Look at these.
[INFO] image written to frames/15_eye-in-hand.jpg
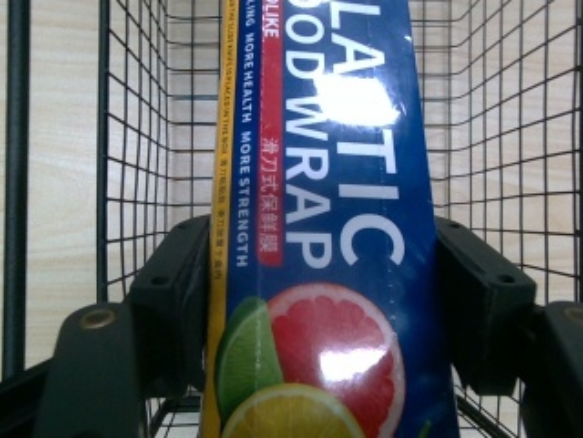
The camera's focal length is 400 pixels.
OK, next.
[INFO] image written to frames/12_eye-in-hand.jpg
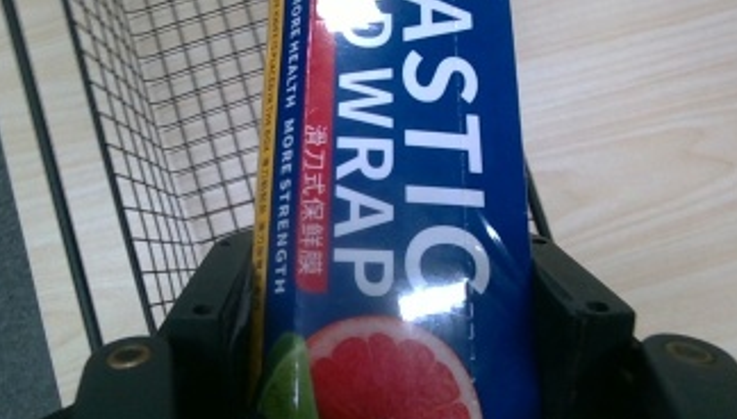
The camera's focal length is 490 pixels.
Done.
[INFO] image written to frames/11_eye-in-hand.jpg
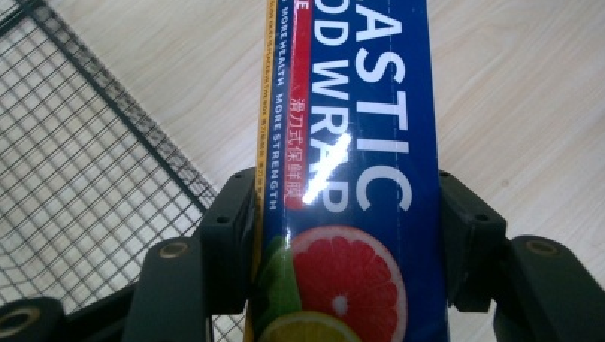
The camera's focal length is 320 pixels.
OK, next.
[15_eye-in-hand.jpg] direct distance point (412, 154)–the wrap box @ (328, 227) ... 2.4 cm
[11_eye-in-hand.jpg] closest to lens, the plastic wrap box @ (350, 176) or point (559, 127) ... the plastic wrap box @ (350, 176)
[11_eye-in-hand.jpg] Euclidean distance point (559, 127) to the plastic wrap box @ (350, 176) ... 27.0 cm
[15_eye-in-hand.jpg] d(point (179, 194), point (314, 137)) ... 12.2 cm
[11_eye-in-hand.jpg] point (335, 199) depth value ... 7.1 cm
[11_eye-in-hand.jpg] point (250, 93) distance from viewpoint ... 25.7 cm
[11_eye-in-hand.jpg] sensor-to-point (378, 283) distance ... 6.7 cm
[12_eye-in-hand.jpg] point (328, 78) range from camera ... 8.5 cm
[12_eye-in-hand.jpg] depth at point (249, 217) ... 25.1 cm
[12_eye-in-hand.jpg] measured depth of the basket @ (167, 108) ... 25.4 cm
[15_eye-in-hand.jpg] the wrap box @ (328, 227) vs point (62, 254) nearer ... the wrap box @ (328, 227)
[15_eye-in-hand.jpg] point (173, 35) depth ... 18.6 cm
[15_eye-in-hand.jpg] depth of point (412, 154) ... 8.2 cm
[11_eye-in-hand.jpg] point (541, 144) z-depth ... 25.4 cm
